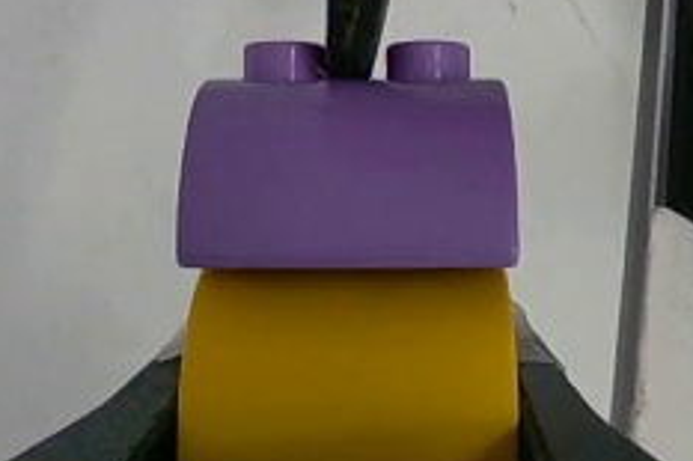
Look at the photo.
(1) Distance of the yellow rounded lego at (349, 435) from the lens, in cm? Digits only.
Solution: 10.6
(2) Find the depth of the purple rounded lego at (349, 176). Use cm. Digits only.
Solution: 11.1
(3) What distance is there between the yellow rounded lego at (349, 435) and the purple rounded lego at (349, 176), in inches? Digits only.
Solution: 0.9
